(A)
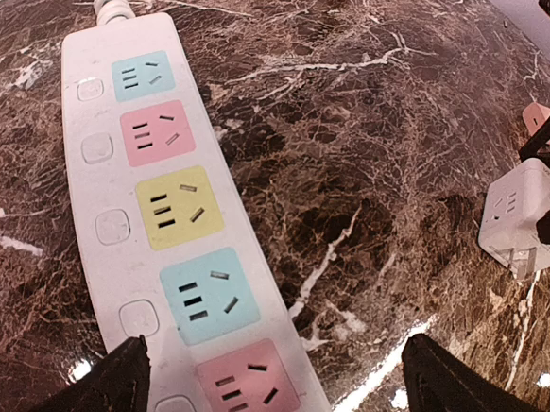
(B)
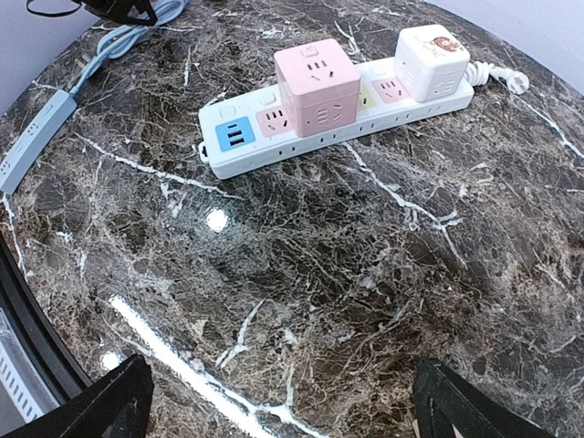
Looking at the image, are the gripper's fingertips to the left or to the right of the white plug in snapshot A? Left.
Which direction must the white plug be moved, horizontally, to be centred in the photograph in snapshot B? Left.
